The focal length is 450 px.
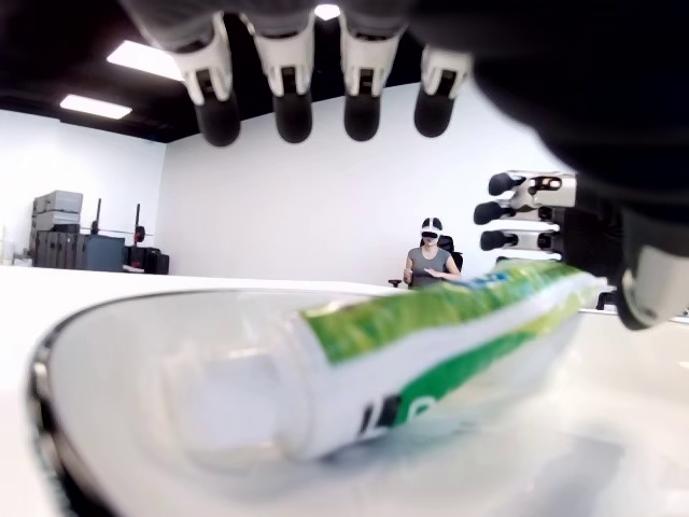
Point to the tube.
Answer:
(431, 345)

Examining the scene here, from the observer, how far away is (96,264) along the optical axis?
3.840 metres

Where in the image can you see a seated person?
(431, 253)

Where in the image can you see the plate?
(65, 345)
